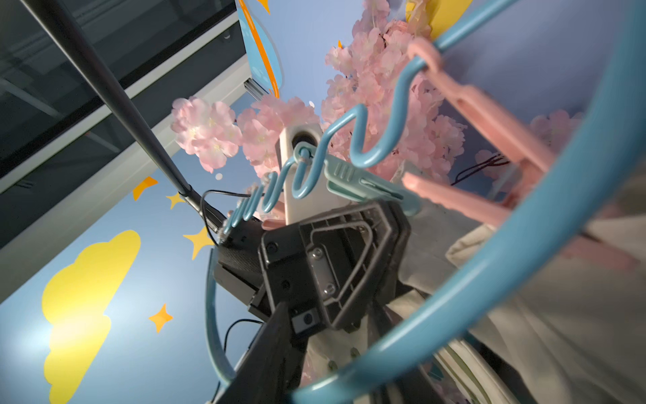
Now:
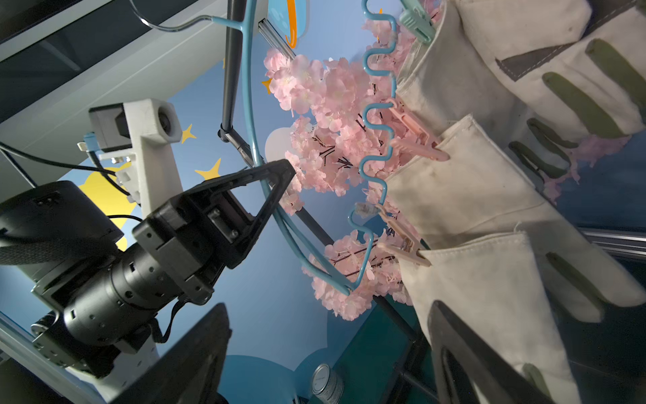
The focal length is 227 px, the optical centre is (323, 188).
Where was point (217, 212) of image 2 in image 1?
moved
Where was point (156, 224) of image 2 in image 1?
moved
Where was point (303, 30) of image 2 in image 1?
[280, 80]
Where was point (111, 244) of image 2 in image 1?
moved
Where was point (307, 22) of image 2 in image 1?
[281, 72]
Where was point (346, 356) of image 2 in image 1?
out of view
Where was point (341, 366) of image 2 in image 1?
out of view
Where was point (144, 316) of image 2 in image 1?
moved
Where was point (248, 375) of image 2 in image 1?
out of view
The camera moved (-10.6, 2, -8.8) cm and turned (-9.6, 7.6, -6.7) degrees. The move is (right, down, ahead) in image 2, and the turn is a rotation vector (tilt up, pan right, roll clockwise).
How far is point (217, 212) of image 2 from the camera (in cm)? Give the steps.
In image 1: it moved, so can't triangulate
Estimated depth ≈ 17.9 cm
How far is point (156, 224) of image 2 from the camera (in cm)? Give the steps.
In image 1: it moved, so can't triangulate
Estimated depth ≈ 16.4 cm
